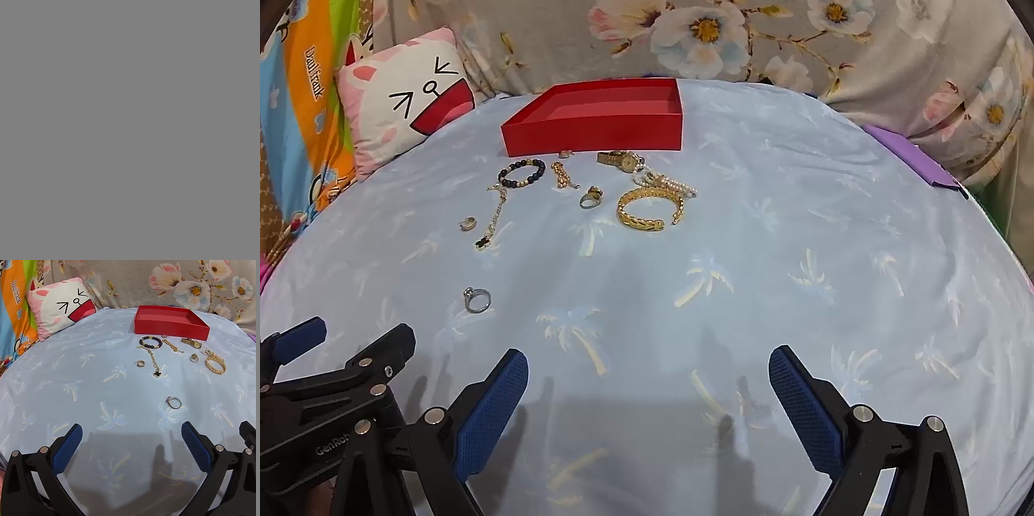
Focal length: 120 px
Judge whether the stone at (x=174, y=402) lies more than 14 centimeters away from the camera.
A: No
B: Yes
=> B
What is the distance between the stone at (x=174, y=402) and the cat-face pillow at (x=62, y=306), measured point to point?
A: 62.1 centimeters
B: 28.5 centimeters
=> A
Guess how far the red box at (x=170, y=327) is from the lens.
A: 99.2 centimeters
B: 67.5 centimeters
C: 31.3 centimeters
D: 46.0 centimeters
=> C
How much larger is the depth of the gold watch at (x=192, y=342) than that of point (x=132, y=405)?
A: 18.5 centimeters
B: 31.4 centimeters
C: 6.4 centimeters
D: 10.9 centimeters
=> D
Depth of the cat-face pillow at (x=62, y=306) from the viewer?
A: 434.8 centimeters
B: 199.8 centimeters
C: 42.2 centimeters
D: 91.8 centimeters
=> C
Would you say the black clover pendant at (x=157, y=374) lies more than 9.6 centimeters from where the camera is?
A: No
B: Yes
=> B
